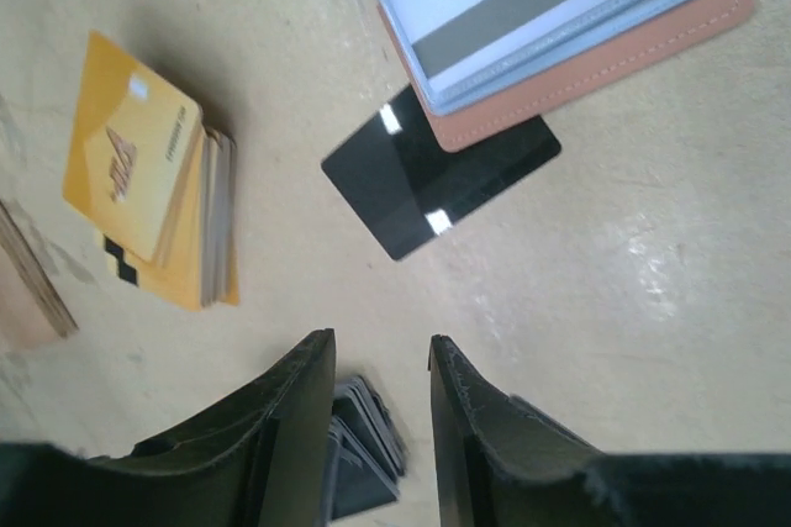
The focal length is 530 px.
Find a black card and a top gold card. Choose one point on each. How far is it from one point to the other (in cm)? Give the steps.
Black card: at (414, 185), depth ≈ 21.4 cm
Top gold card: at (137, 117), depth ≈ 21.1 cm
Gap across the image ≈ 11.4 cm
Depth gap = 21.4 - 21.1 = 0.3 cm
Straight-line distance = √(gap across the image² + depth gap²) = √(11.4² + 0.3²) = 11.4 cm
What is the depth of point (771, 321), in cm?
18.8
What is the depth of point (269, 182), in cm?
23.7
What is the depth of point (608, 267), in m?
0.20
